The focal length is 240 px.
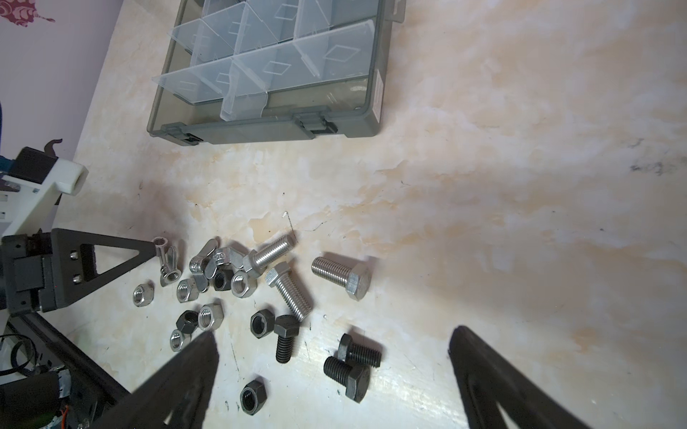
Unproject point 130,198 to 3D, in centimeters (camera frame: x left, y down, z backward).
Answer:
(32.7, -0.7, -38.7)

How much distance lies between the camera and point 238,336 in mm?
249

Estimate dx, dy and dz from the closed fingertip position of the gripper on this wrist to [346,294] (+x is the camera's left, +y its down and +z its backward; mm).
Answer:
(-12, 23, -115)

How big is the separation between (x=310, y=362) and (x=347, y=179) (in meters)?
0.16

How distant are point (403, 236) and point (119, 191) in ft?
1.54

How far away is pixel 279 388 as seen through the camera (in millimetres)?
219

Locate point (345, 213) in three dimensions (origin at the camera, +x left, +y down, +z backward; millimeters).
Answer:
(-10, 9, -224)

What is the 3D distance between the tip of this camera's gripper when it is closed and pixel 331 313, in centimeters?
12.4

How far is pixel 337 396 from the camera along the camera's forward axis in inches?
7.72

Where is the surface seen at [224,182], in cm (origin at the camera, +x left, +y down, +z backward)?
(13.8, -2.5, -30.2)

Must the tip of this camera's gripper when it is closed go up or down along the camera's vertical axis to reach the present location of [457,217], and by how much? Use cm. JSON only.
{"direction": "up", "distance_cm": 4.1}

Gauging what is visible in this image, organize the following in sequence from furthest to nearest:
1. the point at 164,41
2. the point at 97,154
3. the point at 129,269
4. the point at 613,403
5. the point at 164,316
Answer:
the point at 97,154, the point at 164,41, the point at 164,316, the point at 129,269, the point at 613,403

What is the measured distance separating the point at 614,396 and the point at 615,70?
188 mm

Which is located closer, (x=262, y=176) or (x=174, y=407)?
(x=174, y=407)

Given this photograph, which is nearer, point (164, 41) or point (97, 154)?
point (164, 41)

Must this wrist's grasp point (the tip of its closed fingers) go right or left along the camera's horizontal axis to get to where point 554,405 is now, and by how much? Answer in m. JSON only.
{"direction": "right", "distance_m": 0.054}

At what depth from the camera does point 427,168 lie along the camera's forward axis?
0.20 meters

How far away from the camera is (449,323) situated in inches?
6.81

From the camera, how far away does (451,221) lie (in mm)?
185

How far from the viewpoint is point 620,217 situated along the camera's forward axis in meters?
0.15

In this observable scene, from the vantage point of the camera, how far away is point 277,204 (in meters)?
0.26

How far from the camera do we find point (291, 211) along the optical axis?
0.821 ft

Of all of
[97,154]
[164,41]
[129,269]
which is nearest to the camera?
[129,269]

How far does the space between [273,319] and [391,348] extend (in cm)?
11.2

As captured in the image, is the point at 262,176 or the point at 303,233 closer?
the point at 303,233

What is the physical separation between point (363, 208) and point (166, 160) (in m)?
0.32

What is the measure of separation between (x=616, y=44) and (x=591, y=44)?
0.01m
